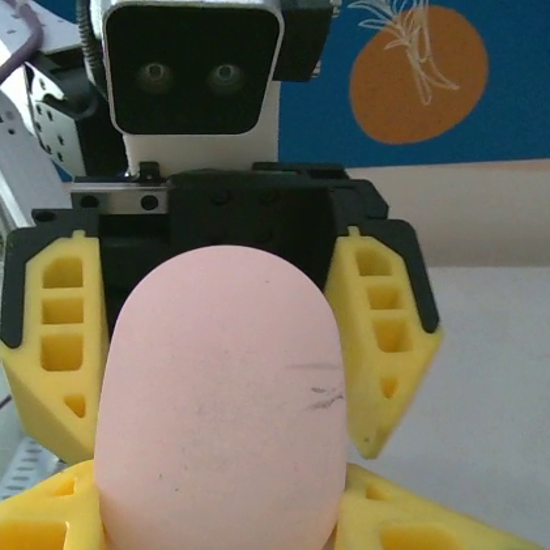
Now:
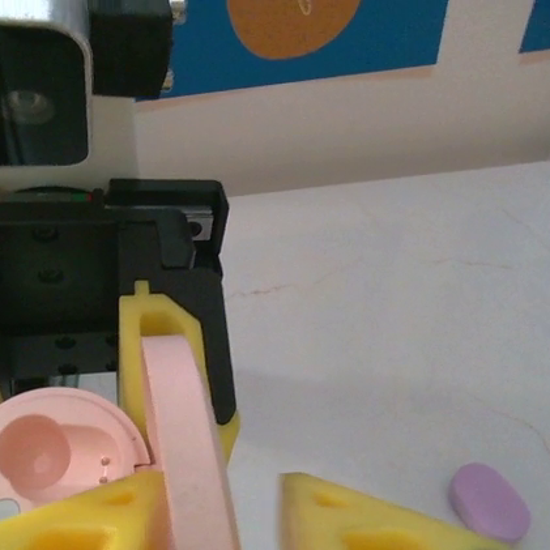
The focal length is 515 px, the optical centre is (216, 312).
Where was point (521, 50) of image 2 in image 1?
out of view
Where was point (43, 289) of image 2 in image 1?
moved
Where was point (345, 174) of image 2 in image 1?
[451, 258]
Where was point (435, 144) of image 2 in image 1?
out of view
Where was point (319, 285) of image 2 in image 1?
hidden
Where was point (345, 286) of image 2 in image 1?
[443, 368]
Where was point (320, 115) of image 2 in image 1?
[430, 199]
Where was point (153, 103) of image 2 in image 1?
hidden
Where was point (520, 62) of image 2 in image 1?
out of view
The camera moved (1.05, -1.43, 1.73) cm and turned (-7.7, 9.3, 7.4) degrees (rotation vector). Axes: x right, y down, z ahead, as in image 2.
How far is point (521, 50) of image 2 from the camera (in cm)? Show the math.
In image 1: out of view, so can't triangulate
Depth by eye ≈ 66.5 cm
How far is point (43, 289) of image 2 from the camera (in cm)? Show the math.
In image 1: it moved, so can't triangulate
Depth by eye ≈ 14.2 cm
